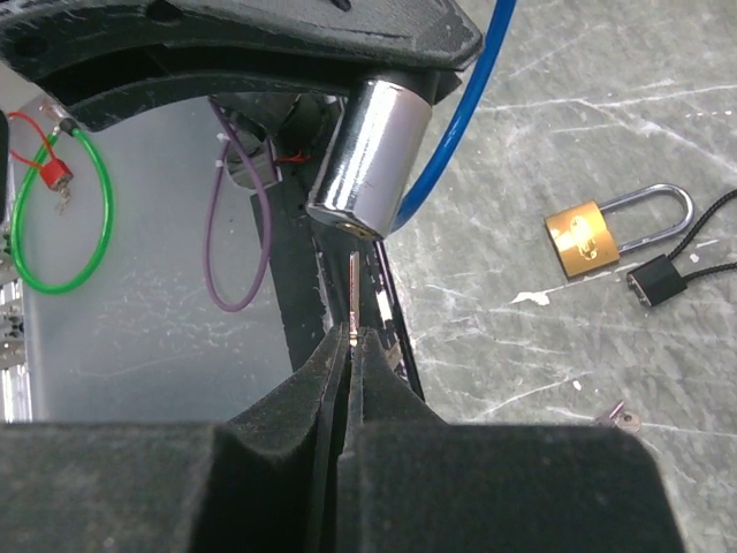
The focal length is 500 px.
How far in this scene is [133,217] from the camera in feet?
2.062

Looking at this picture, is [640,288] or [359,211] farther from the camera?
[640,288]

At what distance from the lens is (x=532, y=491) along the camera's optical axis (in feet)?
0.100

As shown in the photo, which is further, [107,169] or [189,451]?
[107,169]

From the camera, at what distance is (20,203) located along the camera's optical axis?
70.2 cm

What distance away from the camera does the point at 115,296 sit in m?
0.620

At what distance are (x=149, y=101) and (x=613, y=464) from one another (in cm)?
17.3

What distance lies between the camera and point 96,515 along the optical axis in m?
0.030

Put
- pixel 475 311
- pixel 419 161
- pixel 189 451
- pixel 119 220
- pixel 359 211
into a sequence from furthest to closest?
pixel 119 220 → pixel 419 161 → pixel 475 311 → pixel 359 211 → pixel 189 451

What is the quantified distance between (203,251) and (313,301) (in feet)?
0.517

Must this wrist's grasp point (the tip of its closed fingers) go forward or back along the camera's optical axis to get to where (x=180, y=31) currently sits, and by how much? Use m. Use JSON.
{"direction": "back", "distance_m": 0.019}

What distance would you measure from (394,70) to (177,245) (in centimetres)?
51.6

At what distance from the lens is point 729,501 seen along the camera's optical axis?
14.82 inches

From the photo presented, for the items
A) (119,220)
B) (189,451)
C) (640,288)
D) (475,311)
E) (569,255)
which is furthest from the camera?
(119,220)

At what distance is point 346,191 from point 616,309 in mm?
368

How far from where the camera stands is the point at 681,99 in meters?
0.430

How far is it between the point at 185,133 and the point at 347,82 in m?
0.528

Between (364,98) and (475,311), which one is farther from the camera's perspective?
(475,311)

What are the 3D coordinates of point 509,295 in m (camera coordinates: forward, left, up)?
(0.457, -0.129, -0.017)

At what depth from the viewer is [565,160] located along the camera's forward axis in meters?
0.457

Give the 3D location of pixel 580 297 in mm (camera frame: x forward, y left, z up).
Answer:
(435, -186, -19)

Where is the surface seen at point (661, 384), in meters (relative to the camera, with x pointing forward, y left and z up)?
(0.404, -0.240, -0.088)

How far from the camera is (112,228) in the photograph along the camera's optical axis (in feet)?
2.091

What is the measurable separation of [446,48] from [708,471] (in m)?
0.410

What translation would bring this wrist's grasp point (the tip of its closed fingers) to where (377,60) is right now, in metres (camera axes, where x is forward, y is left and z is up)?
(-0.013, -0.007, 0.077)

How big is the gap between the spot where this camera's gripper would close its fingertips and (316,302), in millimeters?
374

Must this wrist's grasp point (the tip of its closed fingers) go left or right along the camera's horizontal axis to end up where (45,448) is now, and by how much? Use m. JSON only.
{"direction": "left", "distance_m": 0.017}
